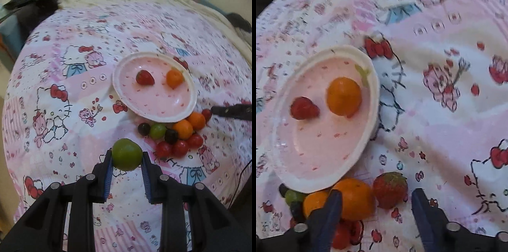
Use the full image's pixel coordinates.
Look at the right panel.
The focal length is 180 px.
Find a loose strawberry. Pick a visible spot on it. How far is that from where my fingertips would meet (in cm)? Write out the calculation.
Where the fingertips would meet: pixel (378, 197), depth ≈ 12.9 cm
Loose strawberry: pixel (390, 189), depth ≈ 14.6 cm
Forward = object depth − fingertip depth = 14.6 − 12.9 = 1.7 cm
Right of the fingertips ≈ 1.1 cm
Down from the fingertips ≈ -0.2 cm
Total distance = √(forward² + right² + down²) = √(1.7² + 1.1² + (-0.2)²) = 2.0 cm
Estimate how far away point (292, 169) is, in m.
0.229
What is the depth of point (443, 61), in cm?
15.1
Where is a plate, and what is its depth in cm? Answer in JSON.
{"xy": [314, 169], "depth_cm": 22.1}
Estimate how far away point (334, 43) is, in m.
0.234
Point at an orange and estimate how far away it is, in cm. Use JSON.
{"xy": [355, 199], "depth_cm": 15.7}
